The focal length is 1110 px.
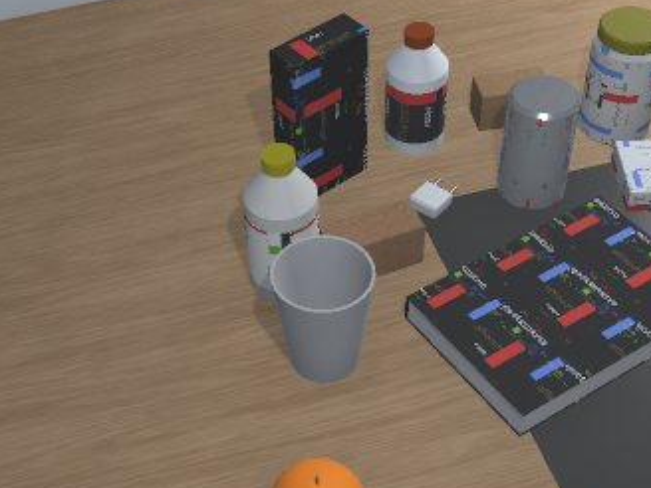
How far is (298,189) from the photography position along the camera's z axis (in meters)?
0.964

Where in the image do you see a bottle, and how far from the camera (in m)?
(415, 92), 1.124 m

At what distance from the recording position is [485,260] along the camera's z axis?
103.4 cm

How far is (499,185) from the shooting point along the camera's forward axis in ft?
3.706

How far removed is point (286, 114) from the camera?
1055 millimetres

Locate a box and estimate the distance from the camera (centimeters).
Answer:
(384, 235), 103.1 centimeters

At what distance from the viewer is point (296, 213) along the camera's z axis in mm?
965

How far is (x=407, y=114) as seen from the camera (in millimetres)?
1146

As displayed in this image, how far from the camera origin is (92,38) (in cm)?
134.6

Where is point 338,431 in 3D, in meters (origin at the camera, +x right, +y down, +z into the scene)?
(0.010, 0.158, 0.941)

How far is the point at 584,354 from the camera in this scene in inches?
37.71

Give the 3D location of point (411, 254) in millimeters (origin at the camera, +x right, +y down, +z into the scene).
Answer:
(81, 10, 1061)

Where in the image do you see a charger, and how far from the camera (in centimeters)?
(431, 199), 111.3 centimeters
